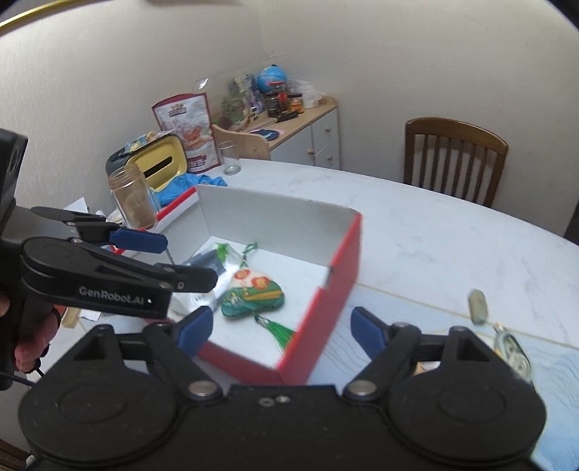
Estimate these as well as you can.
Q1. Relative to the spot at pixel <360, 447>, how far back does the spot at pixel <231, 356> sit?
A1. Close to 0.172 meters.

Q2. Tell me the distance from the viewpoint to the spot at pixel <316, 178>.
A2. Depth: 0.615 meters.

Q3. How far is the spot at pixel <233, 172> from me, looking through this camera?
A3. 0.693 meters, roughly.

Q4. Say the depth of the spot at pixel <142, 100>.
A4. I'd say 0.659 meters.

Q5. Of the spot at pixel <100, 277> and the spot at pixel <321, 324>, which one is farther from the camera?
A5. The spot at pixel <321, 324>, by depth.

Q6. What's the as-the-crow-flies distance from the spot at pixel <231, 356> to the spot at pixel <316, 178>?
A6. They're about 0.493 meters apart.

